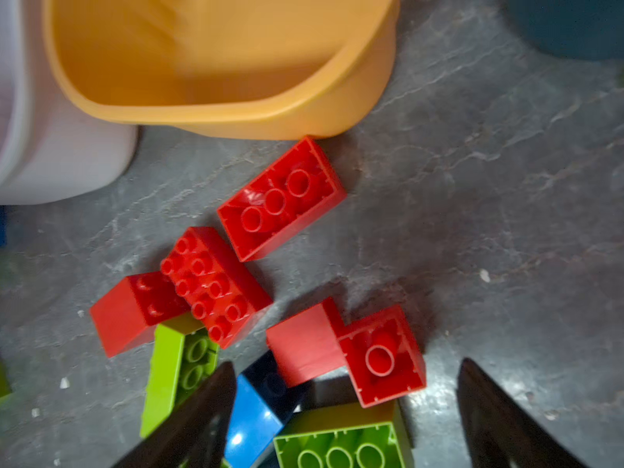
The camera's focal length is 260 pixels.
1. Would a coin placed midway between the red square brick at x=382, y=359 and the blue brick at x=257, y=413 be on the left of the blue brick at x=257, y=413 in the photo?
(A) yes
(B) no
(B)
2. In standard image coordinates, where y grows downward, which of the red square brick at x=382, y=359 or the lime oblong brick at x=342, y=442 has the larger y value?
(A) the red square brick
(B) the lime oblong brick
(B)
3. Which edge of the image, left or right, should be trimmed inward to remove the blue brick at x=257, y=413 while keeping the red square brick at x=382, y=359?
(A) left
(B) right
(A)
